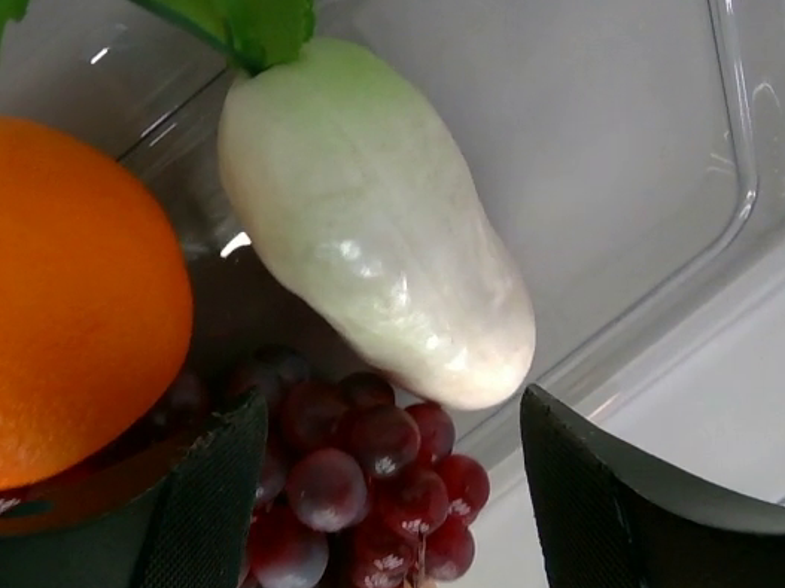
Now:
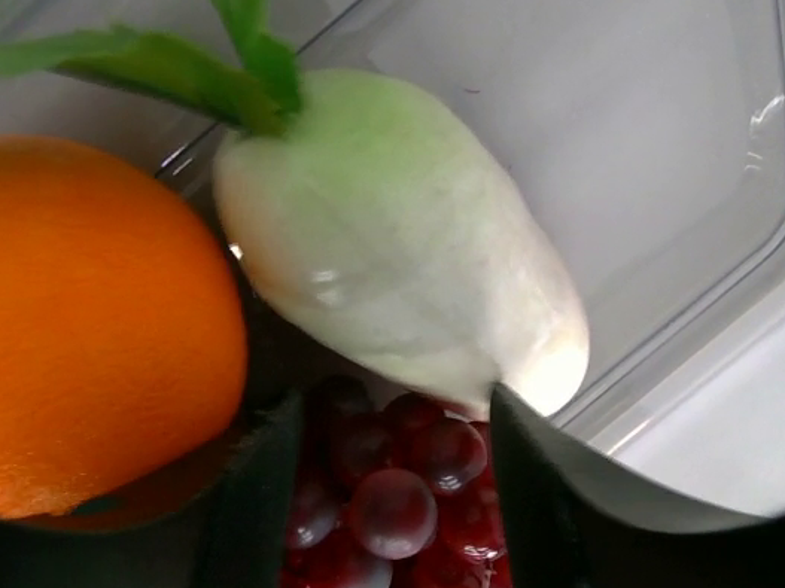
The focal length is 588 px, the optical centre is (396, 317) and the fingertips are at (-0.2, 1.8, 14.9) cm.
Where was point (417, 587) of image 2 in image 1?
[358, 551]
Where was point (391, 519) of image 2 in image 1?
[327, 498]
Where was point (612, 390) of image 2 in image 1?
[581, 366]
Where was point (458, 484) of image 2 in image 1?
[393, 466]
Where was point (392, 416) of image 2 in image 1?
[345, 389]
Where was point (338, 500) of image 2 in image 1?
[287, 464]
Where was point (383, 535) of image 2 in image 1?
[320, 512]
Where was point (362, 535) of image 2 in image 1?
[300, 511]
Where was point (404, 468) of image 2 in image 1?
[342, 449]
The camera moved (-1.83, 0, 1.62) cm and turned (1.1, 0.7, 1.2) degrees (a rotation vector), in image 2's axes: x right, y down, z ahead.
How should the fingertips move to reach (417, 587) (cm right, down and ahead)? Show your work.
Match in image 1: (358, 551)
Lens distortion: small
Corrected for the turn = (358, 551) rotated by (-1.1, -0.7, -1.2) degrees = (356, 565)
Parallax in x = 356 - 417 = -61 px
Pixels from centre = 356 - 396 = -40 px
Depth = (focal length · move right - pixels from centre · move ahead) / parallax = (588 · (-1.83) - (-40) · 1.62) / (-61) = (-1076.04 - (-64.8)) / (-61) = -1011.24 / (-61) = 16.6 cm
Right of the camera = (x - centre x) · depth / focal length = (417 - 396) · 16.6 / 588 = 0.6 cm
Down from the camera = (y - centre y) · depth / focal length = (587 - 317) · 16.6 / 588 = 7.6 cm
From the fingertips = (right, down, depth) - fingertips = (0.6, 7.6, 16.6) - (-0.2, 1.8, 14.9) = (0.8, 5.8, 1.7) cm
Between the fingers? no
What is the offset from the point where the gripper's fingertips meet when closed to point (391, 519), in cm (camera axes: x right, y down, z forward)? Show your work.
Match in image 1: (327, 498)
Lens distortion: small
Corrected for the turn = (327, 498) rotated by (-1.1, -0.7, -1.2) degrees = (323, 512)
Parallax in x = 323 - 391 = -68 px
Pixels from centre = 323 - 396 = -73 px
Depth = (focal length · move right - pixels from centre · move ahead) / parallax = (588 · (-1.83) - (-73) · 1.62) / (-68) = (-1076.04 - (-118.26)) / (-68) = -957.78 / (-68) = 14.1 cm
Right of the camera = (x - centre x) · depth / focal length = (391 - 396) · 14.1 / 588 = -0.1 cm
Down from the camera = (y - centre y) · depth / focal length = (519 - 317) · 14.1 / 588 = 4.8 cm
From the fingertips = (right, down, depth) - fingertips = (-0.1, 4.8, 14.1) - (-0.2, 1.8, 14.9) = (0.1, 3.0, -0.8) cm
Between the fingers? maybe
